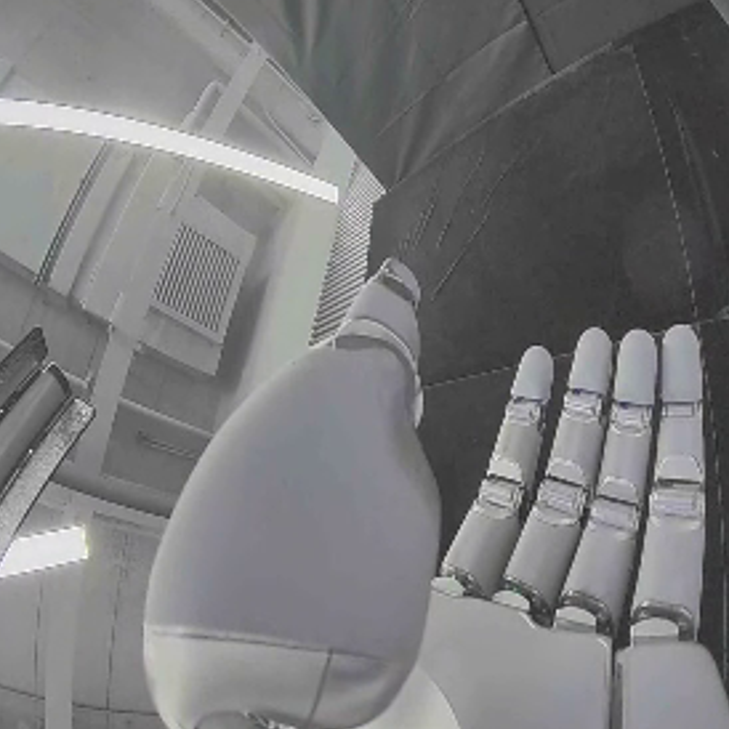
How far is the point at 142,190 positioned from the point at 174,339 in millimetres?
696

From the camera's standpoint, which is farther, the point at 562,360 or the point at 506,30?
the point at 506,30

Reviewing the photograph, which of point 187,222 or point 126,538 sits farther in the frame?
point 187,222

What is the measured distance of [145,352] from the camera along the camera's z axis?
1.783 m

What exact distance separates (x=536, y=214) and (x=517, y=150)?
199 millimetres

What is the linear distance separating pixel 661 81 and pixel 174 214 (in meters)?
2.067

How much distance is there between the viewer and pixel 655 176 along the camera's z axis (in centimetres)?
55.0

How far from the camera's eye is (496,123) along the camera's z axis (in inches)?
37.34

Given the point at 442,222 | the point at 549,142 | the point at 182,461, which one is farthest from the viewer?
the point at 182,461

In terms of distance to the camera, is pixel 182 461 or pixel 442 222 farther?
pixel 182 461

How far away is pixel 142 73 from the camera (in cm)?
169.8

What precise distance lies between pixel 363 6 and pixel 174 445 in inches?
72.26

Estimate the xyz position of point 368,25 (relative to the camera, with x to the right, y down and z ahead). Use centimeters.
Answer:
(-1.6, -81.9, 92.3)

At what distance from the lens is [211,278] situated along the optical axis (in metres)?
1.994

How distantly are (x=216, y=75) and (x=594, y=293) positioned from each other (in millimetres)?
2441

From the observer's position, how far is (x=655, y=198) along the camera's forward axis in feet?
1.791

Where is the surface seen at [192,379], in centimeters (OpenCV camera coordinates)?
(-97.8, 5.9, 195.7)

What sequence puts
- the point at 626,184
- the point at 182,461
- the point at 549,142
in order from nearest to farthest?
the point at 626,184 → the point at 549,142 → the point at 182,461

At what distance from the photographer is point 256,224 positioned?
2205 millimetres

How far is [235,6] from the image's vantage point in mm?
929

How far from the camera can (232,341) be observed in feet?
6.884

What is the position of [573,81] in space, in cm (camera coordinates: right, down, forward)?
(53.2, -62.2, 75.1)

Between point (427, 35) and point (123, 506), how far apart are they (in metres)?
1.711
